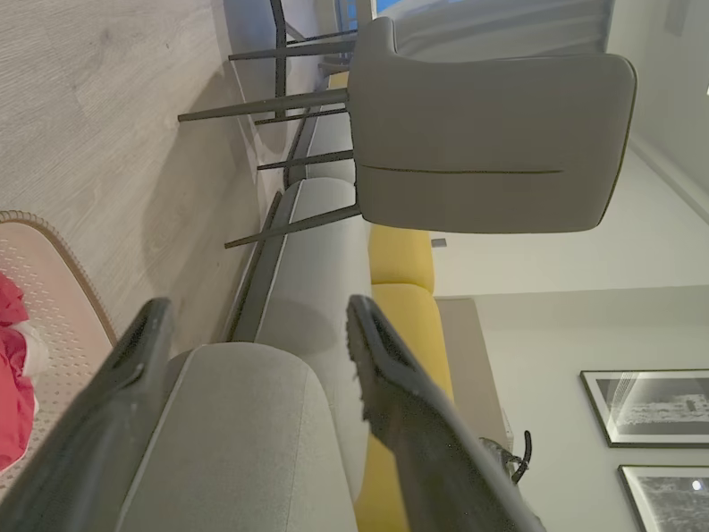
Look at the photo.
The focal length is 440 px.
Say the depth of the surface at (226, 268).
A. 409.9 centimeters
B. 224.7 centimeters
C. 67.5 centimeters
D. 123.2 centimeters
D
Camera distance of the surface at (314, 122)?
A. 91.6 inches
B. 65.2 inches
A
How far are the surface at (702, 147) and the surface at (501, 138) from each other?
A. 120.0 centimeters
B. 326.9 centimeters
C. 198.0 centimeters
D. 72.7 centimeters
B
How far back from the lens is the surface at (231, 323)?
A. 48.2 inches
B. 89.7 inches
A
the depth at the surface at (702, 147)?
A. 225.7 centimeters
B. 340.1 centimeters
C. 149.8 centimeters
B
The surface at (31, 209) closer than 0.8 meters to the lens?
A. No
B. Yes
B
